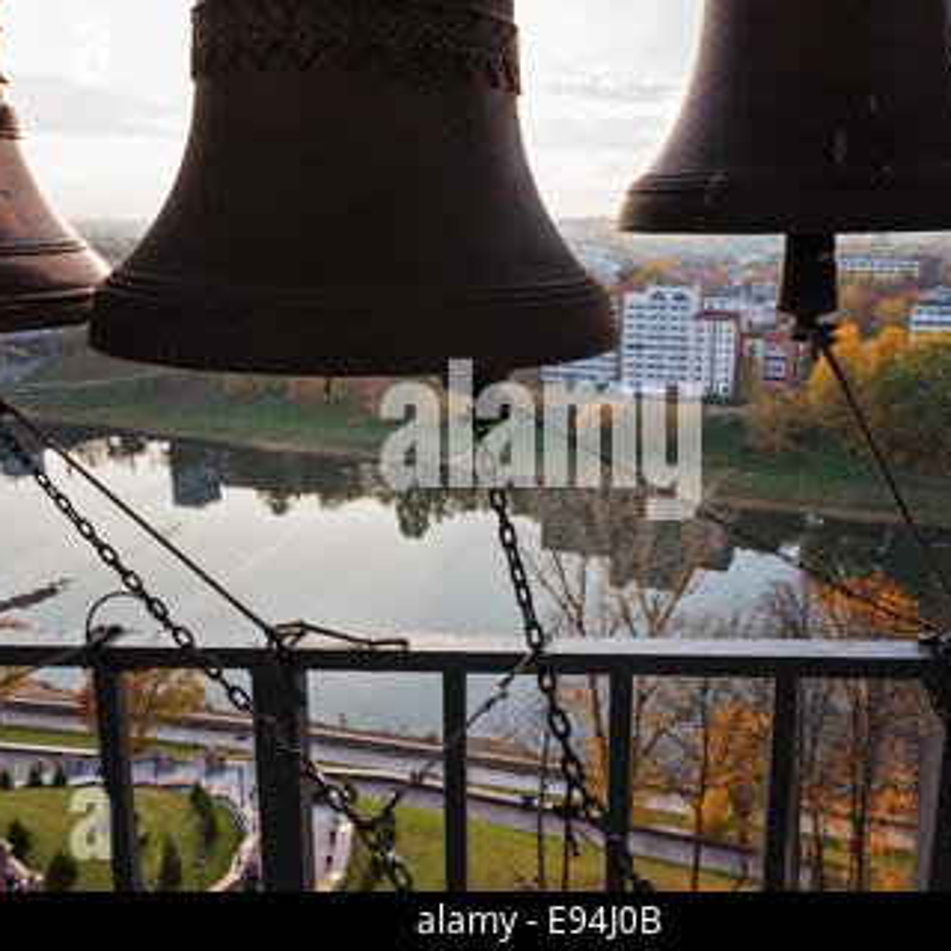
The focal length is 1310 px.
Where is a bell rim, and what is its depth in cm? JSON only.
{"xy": [346, 328], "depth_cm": 169.8}
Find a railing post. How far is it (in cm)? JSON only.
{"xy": [283, 780], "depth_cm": 266.0}
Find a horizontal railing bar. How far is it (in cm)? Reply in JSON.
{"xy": [652, 658], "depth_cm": 257.1}
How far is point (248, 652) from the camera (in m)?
2.56
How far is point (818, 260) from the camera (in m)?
2.06
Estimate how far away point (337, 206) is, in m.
1.77
